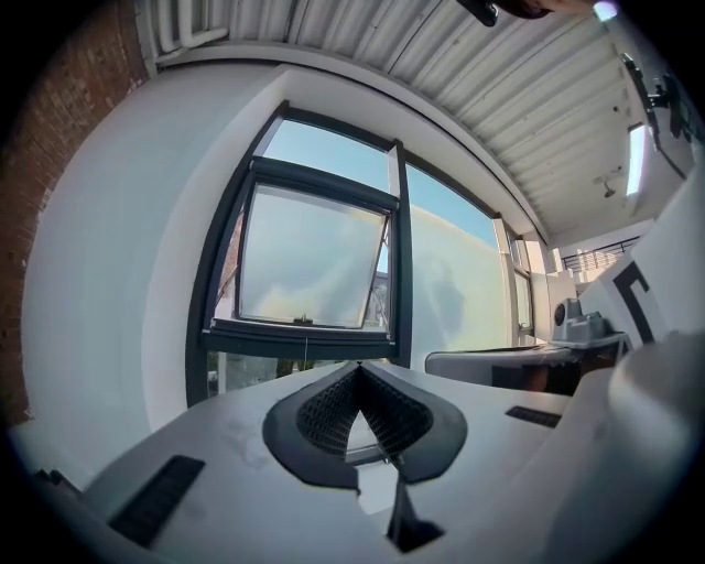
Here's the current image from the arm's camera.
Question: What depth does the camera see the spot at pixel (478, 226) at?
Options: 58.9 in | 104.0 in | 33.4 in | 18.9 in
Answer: 58.9 in

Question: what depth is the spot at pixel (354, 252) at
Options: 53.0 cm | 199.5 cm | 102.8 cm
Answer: 102.8 cm

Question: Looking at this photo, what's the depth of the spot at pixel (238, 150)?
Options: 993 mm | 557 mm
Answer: 557 mm

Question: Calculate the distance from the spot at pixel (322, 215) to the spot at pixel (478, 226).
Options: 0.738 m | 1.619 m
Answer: 1.619 m

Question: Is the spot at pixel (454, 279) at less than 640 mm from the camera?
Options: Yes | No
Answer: No

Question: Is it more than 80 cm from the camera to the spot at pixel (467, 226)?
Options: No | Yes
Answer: Yes

